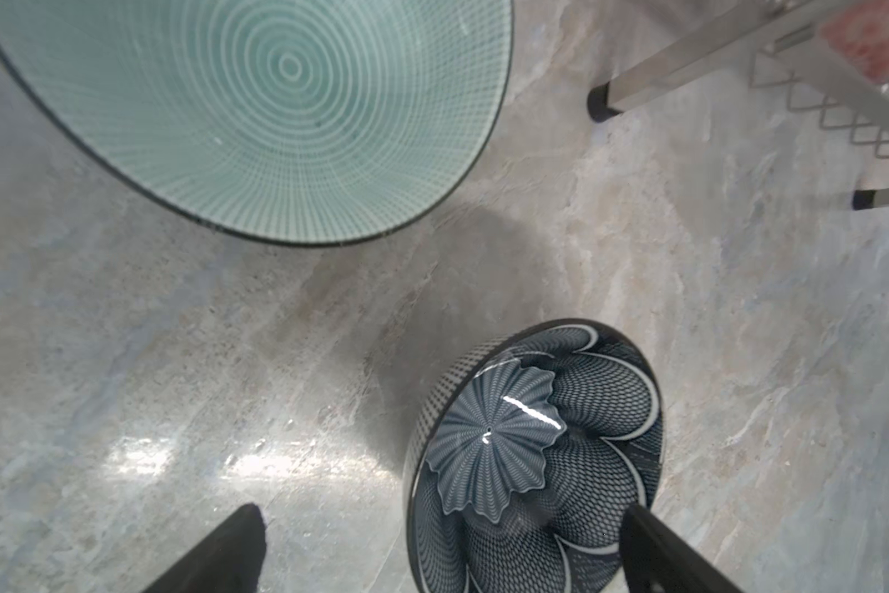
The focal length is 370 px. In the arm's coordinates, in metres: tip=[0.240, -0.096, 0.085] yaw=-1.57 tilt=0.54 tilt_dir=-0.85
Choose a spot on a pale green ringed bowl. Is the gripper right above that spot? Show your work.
Pale green ringed bowl: at (244, 95)
Going straight down, the gripper lands at: (416, 483)
Offset right in the picture: about -0.041 m
Offset up in the picture: about 0.112 m
Picture right, in the arm's axes = (cos(yaw), sin(yaw)) = (cos(-1.57), sin(-1.57)) = (0.001, -1.000)
Picture up, in the arm's axes = (-sin(yaw), cos(yaw)) = (1.000, 0.001)
Move = offset right * picture right + offset up * picture up = -0.041 * (0.001, -1.000) + 0.112 * (1.000, 0.001) = (0.112, 0.041) m
Goal = tip + move = (0.240, -0.096) + (0.112, 0.041) = (0.352, -0.055) m
Distance to move = sqrt(0.112^2 + 0.041^2) = 0.119 m
Lined up (within 0.02 m)? 0.119 >= 0.02, so no
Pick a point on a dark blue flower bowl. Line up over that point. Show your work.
Dark blue flower bowl: at (538, 470)
Going straight down, the gripper lands at: (416, 483)
Offset right in the picture: about 0.079 m
Offset up in the picture: about -0.035 m (measured in the arm's xy plane; from this camera angle, the point appears above the landing spot)
Picture right, in the arm's axes = (cos(yaw), sin(yaw)) = (cos(-1.57), sin(-1.57)) = (0.001, -1.000)
Picture up, in the arm's axes = (-sin(yaw), cos(yaw)) = (1.000, 0.001)
Move = offset right * picture right + offset up * picture up = 0.079 * (0.001, -1.000) + (-0.035) * (1.000, 0.001) = (-0.035, -0.079) m
Goal = tip + move = (0.240, -0.096) + (-0.035, -0.079) = (0.205, -0.175) m
Distance to move = sqrt((-0.035)^2 + (-0.079)^2) = 0.086 m
Lined up to begin with (within 0.02 m)? 0.086 >= 0.02, so no
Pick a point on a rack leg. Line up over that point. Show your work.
Rack leg: at (599, 103)
Going straight down, the gripper lands at: (416, 483)
Offset right in the picture: about 0.117 m
Offset up in the picture: about 0.135 m
Picture right, in the arm's axes = (cos(yaw), sin(yaw)) = (cos(-1.57), sin(-1.57)) = (0.001, -1.000)
Picture up, in the arm's axes = (-sin(yaw), cos(yaw)) = (1.000, 0.001)
Move = offset right * picture right + offset up * picture up = 0.117 * (0.001, -1.000) + 0.135 * (1.000, 0.001) = (0.135, -0.117) m
Goal = tip + move = (0.240, -0.096) + (0.135, -0.117) = (0.375, -0.213) m
Distance to move = sqrt(0.135^2 + (-0.117)^2) = 0.179 m
Lined up to begin with (within 0.02 m)? 0.179 >= 0.02, so no
